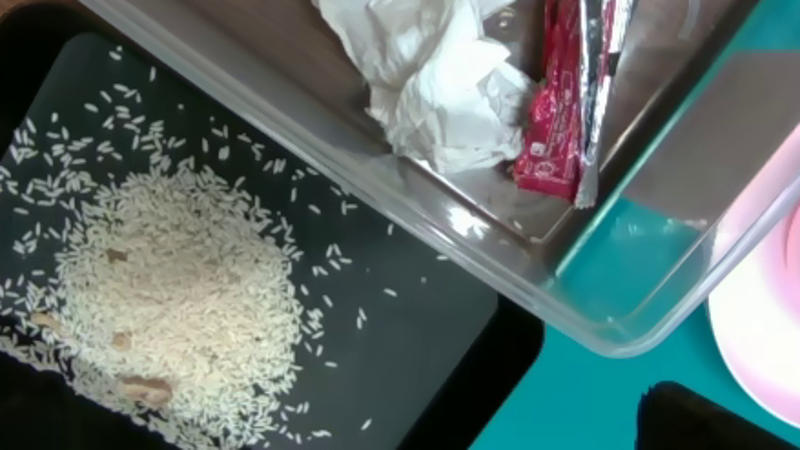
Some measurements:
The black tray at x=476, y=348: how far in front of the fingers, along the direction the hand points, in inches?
approximately 6.8 in
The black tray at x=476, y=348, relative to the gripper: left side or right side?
right
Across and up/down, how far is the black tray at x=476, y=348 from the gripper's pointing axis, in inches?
2.4 in to the right, 5.3 in down
